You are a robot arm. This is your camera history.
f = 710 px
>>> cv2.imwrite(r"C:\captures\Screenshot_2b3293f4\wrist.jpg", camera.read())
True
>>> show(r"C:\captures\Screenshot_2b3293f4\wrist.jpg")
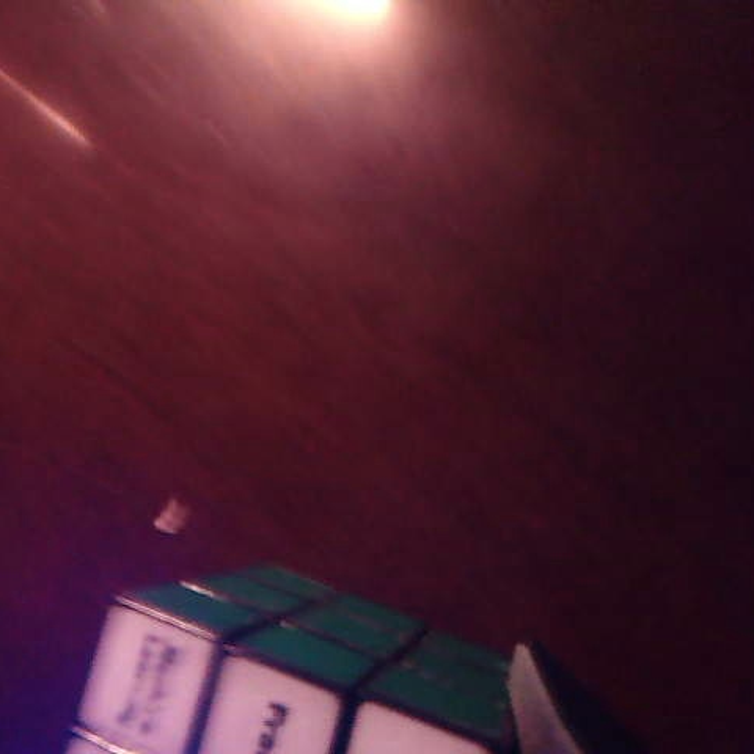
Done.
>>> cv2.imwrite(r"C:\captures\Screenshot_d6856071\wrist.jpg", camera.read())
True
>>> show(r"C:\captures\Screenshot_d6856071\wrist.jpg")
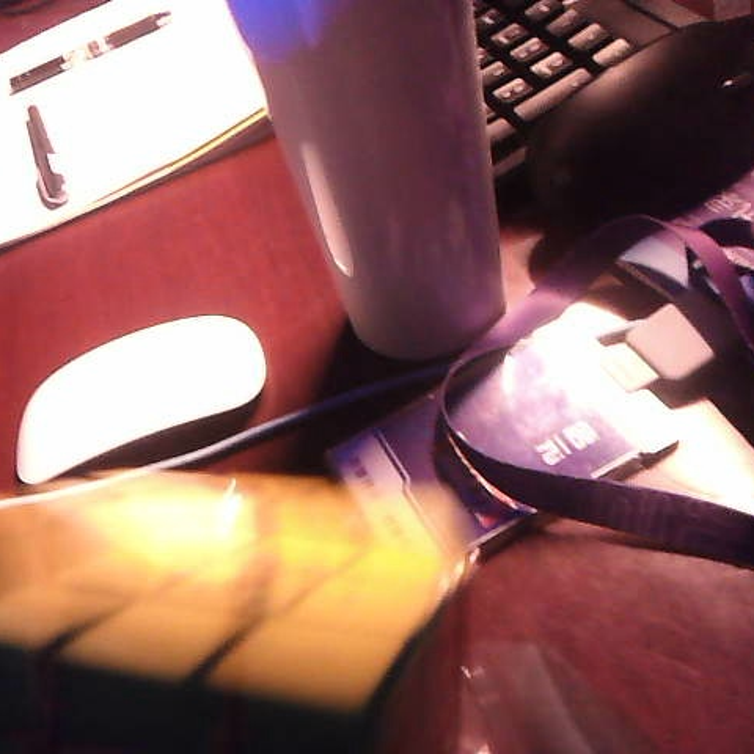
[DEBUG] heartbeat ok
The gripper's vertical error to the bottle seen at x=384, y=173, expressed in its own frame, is 2.1 cm up.
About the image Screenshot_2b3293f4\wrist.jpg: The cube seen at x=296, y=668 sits 0.9 cm from the gripper's fingertips.
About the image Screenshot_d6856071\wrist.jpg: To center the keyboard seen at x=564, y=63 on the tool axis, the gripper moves 11.6 cm to the right and 3.3 cm up.
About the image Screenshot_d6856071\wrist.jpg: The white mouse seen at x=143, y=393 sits 21.5 cm from the gripper's fingertips.
